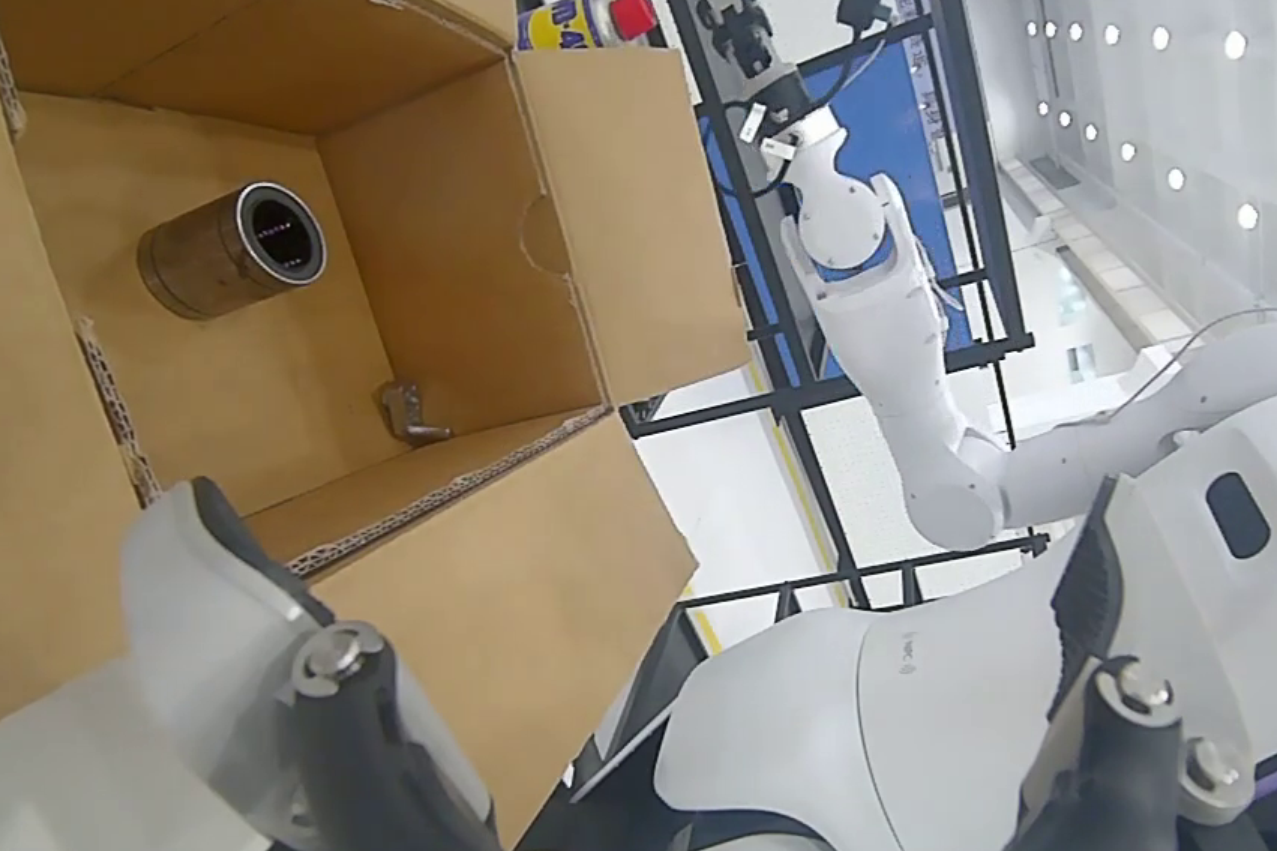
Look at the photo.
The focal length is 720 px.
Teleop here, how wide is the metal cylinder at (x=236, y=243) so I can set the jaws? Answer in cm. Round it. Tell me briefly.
Roughly 5 centimeters.
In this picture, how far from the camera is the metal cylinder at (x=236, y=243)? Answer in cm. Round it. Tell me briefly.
Roughly 32 centimeters from the viewpoint.
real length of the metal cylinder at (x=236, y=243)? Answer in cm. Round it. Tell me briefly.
Roughly 9 centimeters at its longest.
